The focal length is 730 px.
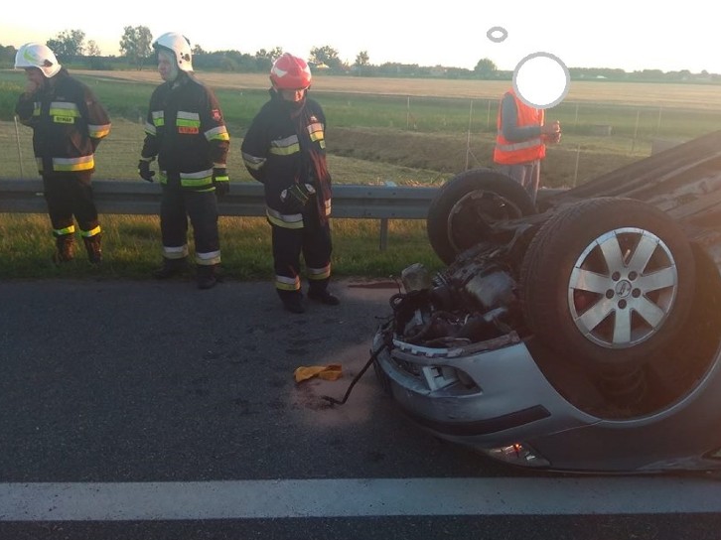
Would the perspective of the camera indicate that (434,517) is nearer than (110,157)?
Yes

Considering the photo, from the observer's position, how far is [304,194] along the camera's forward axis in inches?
215

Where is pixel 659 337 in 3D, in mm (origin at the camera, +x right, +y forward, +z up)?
(1203, 2907, -273)

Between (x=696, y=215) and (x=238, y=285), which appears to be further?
(x=238, y=285)

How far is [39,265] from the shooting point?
6478mm

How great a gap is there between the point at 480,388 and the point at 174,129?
4.00 meters

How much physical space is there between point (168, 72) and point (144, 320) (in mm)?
2090

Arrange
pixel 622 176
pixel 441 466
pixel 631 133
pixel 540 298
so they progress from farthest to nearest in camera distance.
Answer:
pixel 631 133 > pixel 622 176 > pixel 441 466 > pixel 540 298

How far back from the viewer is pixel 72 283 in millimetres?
6151

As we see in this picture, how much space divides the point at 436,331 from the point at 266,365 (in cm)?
144

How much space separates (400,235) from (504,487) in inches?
193

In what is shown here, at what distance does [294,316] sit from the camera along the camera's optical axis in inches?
213

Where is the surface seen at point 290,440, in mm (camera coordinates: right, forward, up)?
(-340, 3570, -829)

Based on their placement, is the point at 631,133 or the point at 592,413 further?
the point at 631,133

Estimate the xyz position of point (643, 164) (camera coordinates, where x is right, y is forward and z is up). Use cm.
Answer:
(176, 452, 66)

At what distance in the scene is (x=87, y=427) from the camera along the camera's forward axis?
3680mm

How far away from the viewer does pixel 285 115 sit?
547 centimetres

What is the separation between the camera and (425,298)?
3.89 m

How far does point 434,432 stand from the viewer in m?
3.17

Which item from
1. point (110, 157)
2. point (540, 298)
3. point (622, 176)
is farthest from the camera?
point (110, 157)

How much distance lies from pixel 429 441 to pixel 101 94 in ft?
151

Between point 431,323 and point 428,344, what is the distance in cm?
21

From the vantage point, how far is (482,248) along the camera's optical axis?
13.4 ft
